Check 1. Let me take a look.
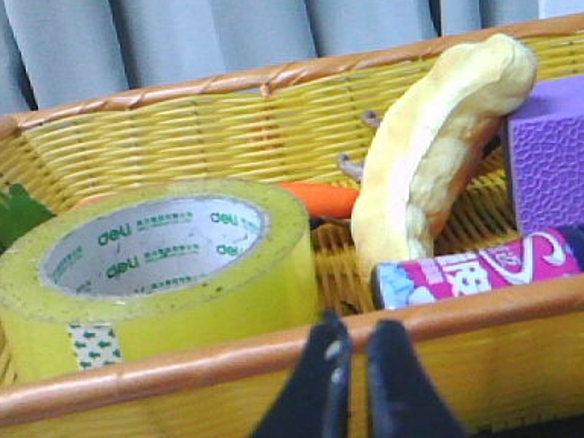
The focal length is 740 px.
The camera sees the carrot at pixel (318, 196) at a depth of 14 inches.
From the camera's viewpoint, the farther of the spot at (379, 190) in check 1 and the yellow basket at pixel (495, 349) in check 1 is the spot at (379, 190) in check 1.
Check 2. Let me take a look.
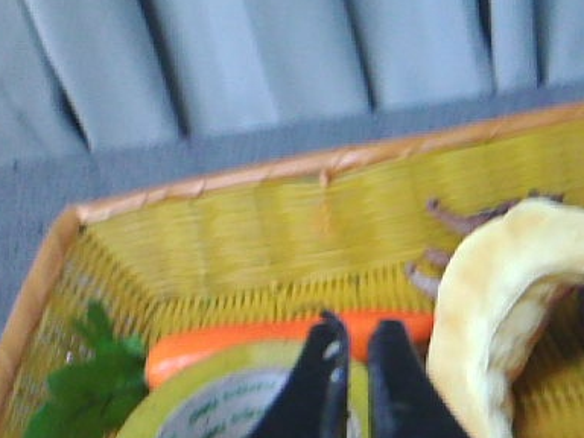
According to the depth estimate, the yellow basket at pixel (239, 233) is 17 inches from the camera.
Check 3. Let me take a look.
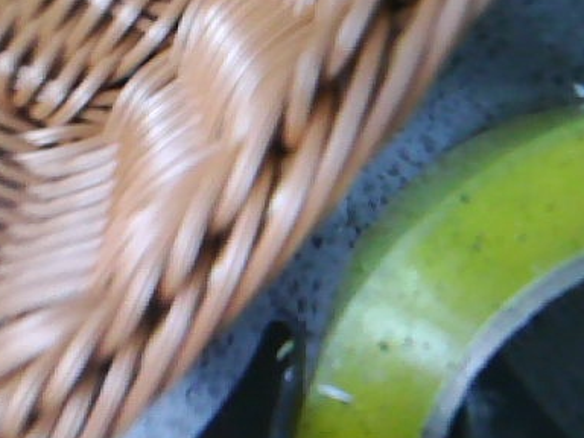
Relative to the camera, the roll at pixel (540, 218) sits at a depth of 3 inches.
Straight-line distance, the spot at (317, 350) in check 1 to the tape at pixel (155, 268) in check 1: 9 inches.
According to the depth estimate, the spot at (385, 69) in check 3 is 3 inches from the camera.
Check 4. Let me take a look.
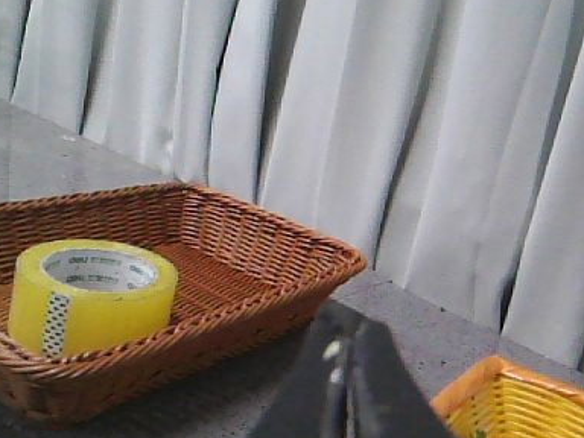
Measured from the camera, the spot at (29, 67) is 46 inches away.
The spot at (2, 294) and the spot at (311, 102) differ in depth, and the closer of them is the spot at (2, 294).
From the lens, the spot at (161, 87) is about 39 inches away.
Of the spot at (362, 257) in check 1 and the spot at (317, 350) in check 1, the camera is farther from the spot at (362, 257) in check 1.
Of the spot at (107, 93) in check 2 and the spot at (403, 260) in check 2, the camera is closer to the spot at (403, 260) in check 2.
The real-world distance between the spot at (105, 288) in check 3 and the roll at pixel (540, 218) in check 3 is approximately 2 inches.
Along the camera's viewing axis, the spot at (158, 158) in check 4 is 40 inches out.
